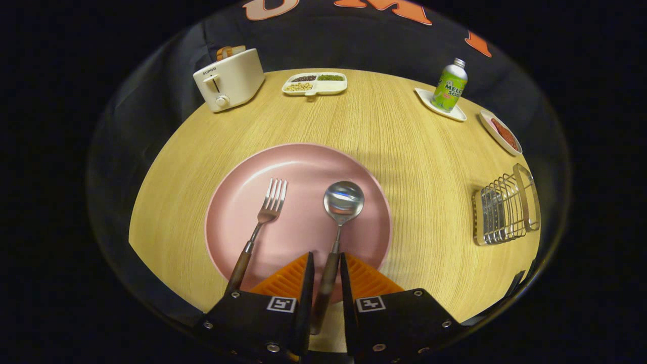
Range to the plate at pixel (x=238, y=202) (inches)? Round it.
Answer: 8 inches
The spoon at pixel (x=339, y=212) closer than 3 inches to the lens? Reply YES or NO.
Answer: NO
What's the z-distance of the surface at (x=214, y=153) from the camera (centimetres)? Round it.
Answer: 25 centimetres
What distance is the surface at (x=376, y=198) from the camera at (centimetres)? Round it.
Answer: 18 centimetres
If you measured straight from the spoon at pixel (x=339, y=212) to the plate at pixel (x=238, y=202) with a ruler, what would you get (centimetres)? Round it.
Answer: 13 centimetres
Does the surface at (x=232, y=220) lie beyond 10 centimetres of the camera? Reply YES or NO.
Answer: YES
